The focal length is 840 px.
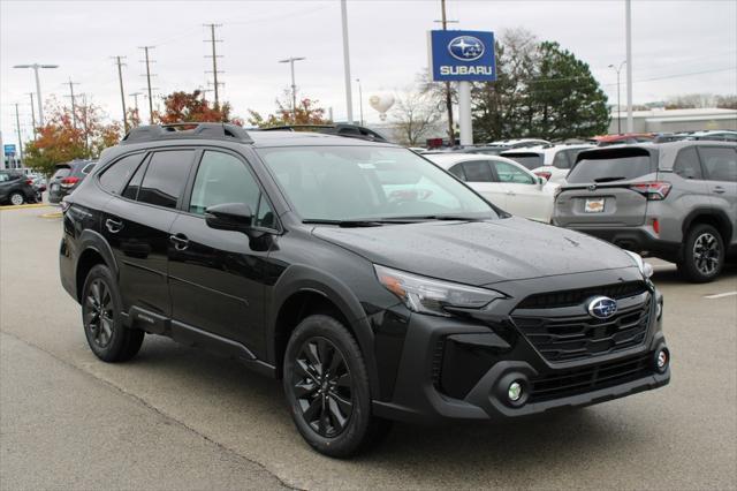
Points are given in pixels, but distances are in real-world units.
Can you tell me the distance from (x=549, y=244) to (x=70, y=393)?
3.52 metres

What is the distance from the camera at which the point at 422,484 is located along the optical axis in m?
4.18

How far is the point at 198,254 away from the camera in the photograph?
212 inches

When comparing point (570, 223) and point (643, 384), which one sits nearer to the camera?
point (643, 384)

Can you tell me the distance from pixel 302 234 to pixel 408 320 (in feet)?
3.31

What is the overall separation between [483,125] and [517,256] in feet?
245

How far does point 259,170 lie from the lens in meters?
5.20

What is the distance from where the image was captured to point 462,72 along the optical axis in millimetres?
40812

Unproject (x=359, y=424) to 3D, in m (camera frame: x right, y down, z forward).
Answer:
(-0.04, 0.91, 4.27)

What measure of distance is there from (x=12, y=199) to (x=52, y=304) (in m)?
31.0

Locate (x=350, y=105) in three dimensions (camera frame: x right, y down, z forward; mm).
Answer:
(-706, -5532, 33375)

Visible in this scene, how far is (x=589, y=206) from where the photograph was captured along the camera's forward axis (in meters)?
10.7

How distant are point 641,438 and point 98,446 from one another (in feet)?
10.2

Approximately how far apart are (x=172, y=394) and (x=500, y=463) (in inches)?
100.0

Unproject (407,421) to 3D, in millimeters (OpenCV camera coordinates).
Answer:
(186, 848, 4074)

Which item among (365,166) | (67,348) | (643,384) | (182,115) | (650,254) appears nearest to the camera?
(643,384)

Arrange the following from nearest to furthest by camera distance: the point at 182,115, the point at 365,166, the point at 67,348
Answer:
the point at 365,166 < the point at 67,348 < the point at 182,115

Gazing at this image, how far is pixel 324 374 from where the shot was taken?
4.50 metres

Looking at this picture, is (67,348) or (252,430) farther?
(67,348)

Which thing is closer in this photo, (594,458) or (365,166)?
(594,458)

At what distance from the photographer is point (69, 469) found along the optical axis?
449 cm

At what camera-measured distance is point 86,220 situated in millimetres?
6887

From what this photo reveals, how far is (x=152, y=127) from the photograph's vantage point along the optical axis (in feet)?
22.1
